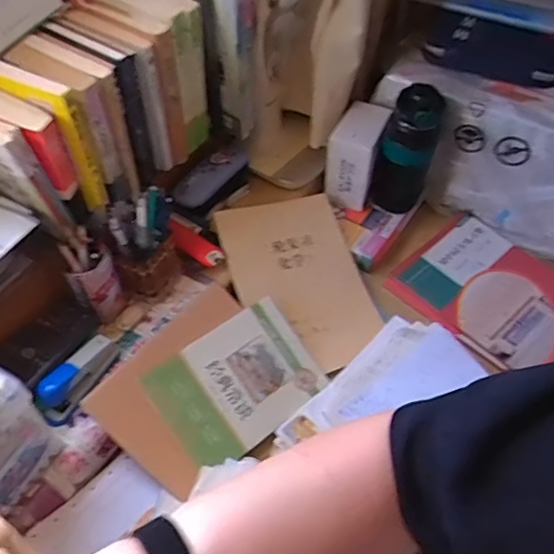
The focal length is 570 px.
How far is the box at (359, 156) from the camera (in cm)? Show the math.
Edge pixels: (366, 103), (337, 205)
Physical span ≈ 18.4 cm
Span in the image = √((366 − 337)² + (205 − 103)²) = 106 px
Distance = focal length × physical span / span in the image = 570 × 18.4 / 106 = 98.9 cm
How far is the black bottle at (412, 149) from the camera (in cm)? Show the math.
Edge pixels: (427, 84), (386, 212)
Physical span ≈ 22.2 cm
Span in the image = √((427 − 386)² + (212 − 84)²) = 134 px
Distance = focal length × physical span / span in the image = 570 × 22.2 / 134 = 94.4 cm
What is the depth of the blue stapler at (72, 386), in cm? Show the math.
Edge pixels: (107, 337), (44, 419)
Physical span ≈ 13.5 cm
Span in the image = √((107 − 44)² + (419 − 337)²) = 103 px
Distance = focal length × physical span / span in the image = 570 × 13.5 / 103 = 74.7 cm
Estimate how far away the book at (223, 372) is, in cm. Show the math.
Edge pixels: (168, 426), (297, 336)
Physical span ≈ 21.9 cm
Span in the image = √((297 − 168)² + (426 − 336)²) = 157 px
Distance = focal length × physical span / span in the image = 570 × 21.9 / 157 = 79.5 cm
